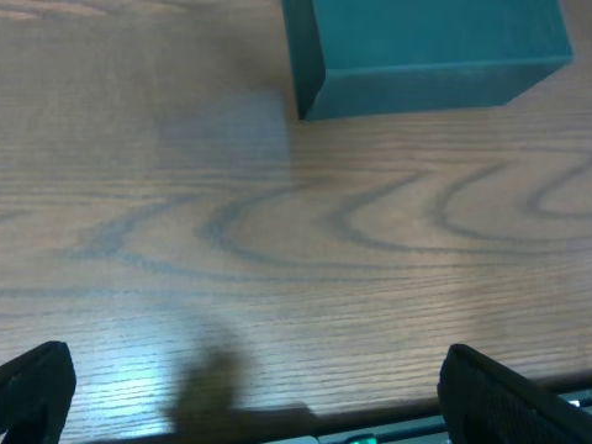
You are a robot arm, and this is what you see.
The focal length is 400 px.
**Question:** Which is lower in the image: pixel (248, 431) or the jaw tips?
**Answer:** Pixel (248, 431)

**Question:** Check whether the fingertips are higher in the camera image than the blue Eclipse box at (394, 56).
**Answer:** No

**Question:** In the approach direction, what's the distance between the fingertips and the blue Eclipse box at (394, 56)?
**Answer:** 24.5 centimeters

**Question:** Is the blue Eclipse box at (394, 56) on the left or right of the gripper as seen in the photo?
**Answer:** Right

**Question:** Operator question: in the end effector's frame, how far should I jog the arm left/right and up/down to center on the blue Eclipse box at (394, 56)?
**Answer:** Right 10.3 centimeters, up 5.3 centimeters

